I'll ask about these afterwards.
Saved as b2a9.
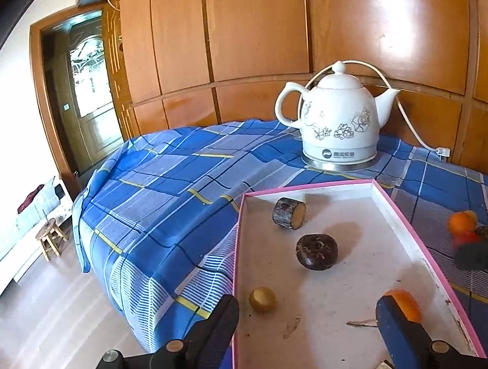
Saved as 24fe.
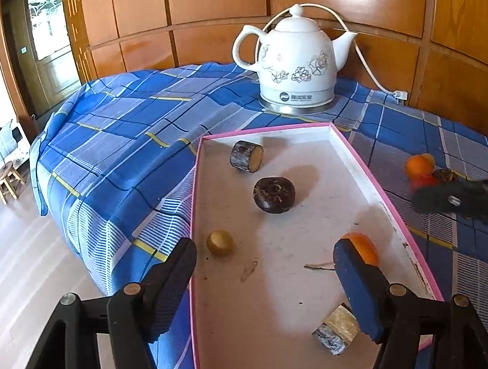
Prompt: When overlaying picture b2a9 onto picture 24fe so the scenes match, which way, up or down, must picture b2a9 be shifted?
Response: up

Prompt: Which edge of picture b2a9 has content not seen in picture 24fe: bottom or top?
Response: top

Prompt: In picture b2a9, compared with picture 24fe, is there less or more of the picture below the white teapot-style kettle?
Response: less

